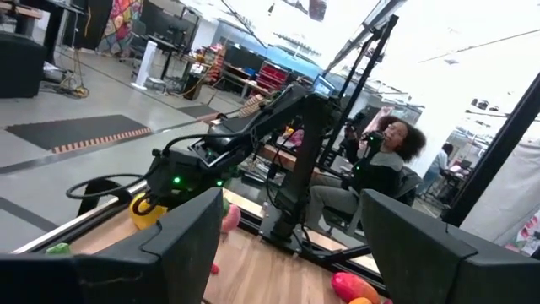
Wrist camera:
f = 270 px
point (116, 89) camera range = 15 ft
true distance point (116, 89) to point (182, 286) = 17 ft
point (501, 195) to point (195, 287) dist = 11 ft
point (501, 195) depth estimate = 8 ft
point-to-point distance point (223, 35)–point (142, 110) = 8 ft
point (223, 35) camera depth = 18 ft
